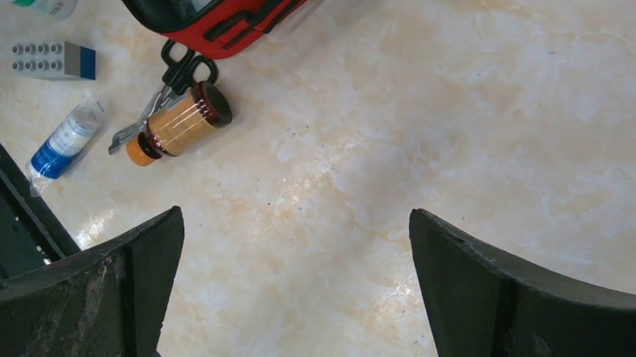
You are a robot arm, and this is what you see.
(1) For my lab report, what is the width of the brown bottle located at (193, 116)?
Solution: About 1.6 inches, judging by the image.
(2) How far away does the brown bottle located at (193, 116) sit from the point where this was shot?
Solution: Close to 12.6 inches.
